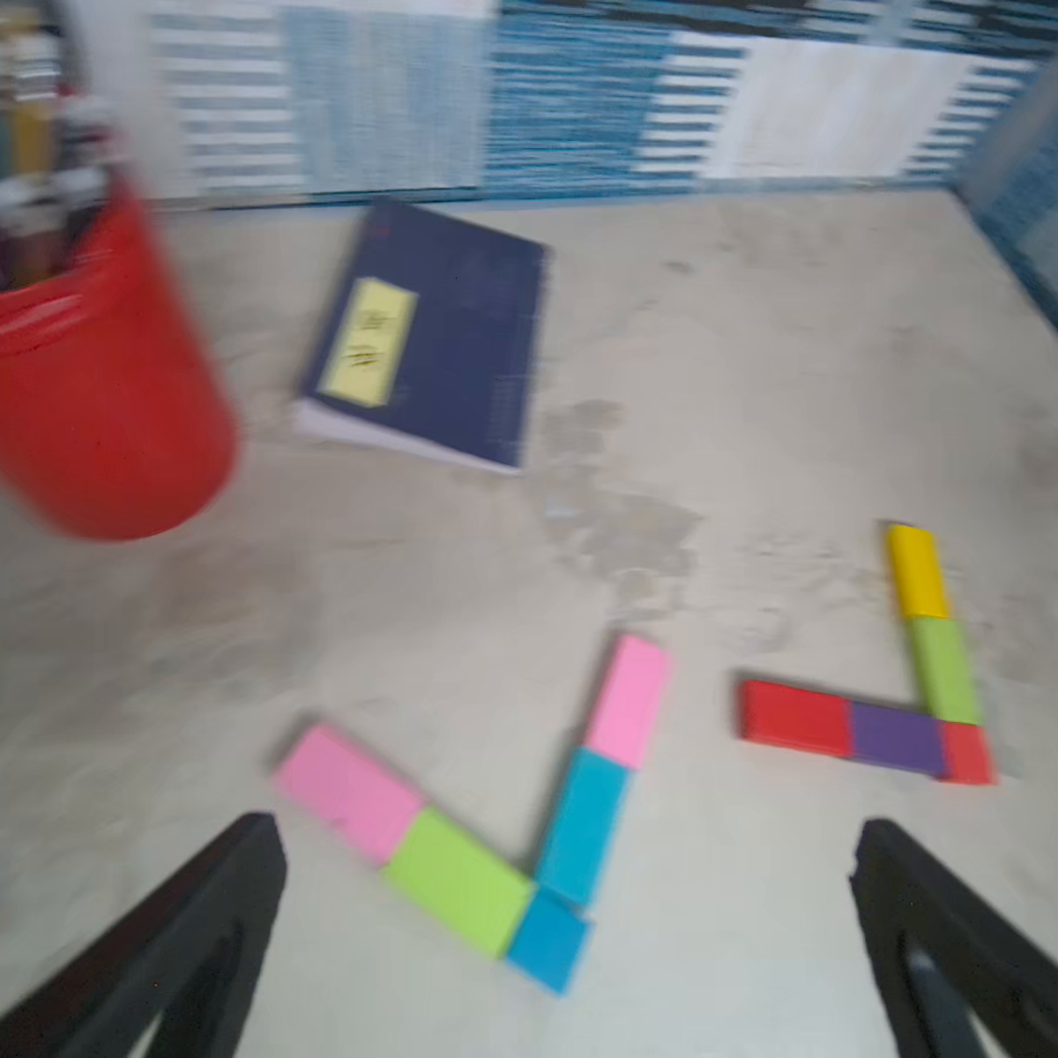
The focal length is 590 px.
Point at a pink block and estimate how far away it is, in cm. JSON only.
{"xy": [334, 780], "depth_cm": 25.9}
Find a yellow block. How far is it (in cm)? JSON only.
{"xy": [911, 545], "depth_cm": 40.4}
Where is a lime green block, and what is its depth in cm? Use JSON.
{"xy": [446, 872], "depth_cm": 25.3}
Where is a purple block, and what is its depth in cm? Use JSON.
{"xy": [898, 740], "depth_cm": 33.4}
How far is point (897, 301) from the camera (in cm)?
53.5
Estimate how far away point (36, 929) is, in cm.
22.7
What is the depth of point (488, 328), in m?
0.388
